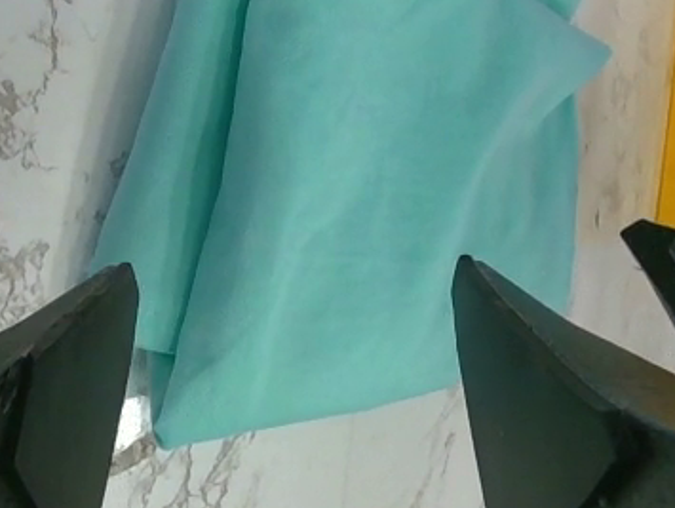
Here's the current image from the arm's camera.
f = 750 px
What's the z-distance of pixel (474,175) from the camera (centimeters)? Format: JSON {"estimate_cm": 27.4}
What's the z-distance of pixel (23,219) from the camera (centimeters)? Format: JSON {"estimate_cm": 18.8}
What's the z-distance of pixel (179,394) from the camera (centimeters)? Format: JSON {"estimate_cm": 20.8}
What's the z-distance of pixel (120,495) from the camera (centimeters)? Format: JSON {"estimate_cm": 23.3}
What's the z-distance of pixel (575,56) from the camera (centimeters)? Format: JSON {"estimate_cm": 32.7}
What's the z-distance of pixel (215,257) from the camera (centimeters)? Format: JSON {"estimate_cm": 20.6}
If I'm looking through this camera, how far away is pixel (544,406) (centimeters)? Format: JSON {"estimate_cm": 9.8}
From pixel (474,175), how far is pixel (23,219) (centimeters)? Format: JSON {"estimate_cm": 15.7}
